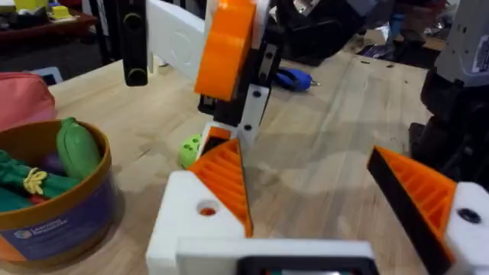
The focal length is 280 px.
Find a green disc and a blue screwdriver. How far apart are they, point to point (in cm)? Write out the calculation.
Green disc: pixel (189, 150), depth ~ 41.4 cm
Blue screwdriver: pixel (294, 79), depth ~ 62.5 cm
Offset across the image ~ 24.8 cm
Depth offset = 62.5 - 41.4 = 21.1 cm
Distance = sqrt(offset across the image**2 + depth offset**2) = sqrt(24.8**2 + 21.1**2) = 32.6 cm
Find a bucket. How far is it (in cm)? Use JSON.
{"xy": [53, 206], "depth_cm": 23.1}
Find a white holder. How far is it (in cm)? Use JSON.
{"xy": [187, 224], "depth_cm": 12.3}
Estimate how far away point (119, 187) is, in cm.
37.4
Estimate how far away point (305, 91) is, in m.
0.652
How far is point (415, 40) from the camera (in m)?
1.379
